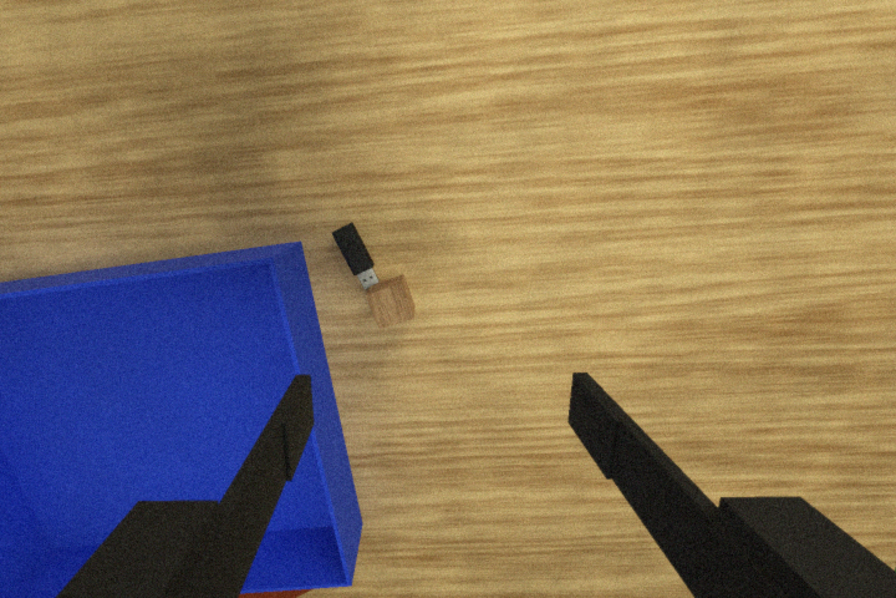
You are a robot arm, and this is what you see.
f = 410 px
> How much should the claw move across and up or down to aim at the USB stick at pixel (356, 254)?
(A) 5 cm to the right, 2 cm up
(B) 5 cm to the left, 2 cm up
(B)
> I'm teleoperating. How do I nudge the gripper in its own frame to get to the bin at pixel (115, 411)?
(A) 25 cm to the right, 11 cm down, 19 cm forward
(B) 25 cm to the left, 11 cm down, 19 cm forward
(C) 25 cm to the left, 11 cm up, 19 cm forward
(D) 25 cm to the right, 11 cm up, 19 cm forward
(B)
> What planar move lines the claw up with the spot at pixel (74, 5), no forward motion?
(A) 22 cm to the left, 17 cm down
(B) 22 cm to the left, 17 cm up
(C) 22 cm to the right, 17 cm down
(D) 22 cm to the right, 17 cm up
(B)
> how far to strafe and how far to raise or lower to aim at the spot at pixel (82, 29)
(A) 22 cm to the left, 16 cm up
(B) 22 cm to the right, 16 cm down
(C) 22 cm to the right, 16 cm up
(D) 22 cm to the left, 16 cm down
(A)
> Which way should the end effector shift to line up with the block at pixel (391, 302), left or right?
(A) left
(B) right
(A)
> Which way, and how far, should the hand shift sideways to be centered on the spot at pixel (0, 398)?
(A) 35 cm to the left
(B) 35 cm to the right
(A)
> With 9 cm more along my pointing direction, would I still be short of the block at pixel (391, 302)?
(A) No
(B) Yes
(B)
